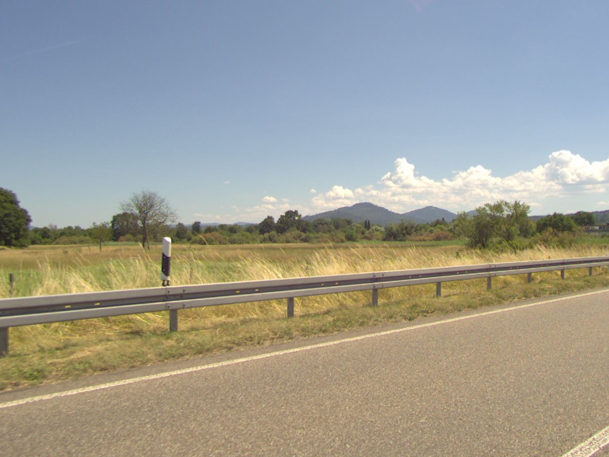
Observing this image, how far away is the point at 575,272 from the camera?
15318mm

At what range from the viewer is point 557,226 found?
153ft

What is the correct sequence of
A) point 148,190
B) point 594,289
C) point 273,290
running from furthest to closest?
point 148,190, point 594,289, point 273,290

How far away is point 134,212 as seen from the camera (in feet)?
258

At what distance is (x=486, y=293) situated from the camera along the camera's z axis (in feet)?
35.3

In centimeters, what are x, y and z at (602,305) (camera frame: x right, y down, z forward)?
(597, 149, 991)

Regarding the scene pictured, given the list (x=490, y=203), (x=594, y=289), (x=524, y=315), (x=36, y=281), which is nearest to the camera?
(x=524, y=315)

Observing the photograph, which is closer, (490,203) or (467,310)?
(467,310)

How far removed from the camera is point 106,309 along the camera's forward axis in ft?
20.1

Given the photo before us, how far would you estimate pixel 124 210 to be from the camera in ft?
253

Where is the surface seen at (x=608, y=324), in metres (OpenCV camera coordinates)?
(4.89, 1.48, 7.95)

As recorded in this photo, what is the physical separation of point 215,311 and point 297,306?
172 cm

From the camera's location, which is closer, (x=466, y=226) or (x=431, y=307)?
(x=431, y=307)

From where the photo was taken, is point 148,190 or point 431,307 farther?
point 148,190

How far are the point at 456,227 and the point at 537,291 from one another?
160 ft

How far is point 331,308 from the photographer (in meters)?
8.63

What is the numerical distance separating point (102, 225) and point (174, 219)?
11619 millimetres

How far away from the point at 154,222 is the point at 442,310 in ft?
248

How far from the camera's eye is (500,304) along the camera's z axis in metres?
10.1

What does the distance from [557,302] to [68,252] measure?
79238mm

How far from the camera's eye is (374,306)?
29.3ft

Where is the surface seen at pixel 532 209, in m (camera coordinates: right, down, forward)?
(24.22, -1.93, 52.86)

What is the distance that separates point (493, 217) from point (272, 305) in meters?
48.5
